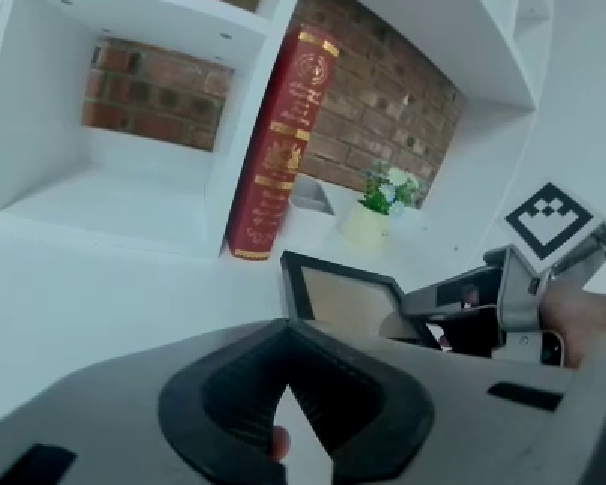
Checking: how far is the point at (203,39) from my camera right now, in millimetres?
about 190 mm
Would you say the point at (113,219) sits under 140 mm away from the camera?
no
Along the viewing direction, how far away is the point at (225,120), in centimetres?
about 27.6 cm
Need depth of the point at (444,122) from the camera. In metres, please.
about 0.674 m
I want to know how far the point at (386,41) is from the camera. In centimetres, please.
about 44.8 cm
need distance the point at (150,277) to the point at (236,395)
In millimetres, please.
about 168 mm
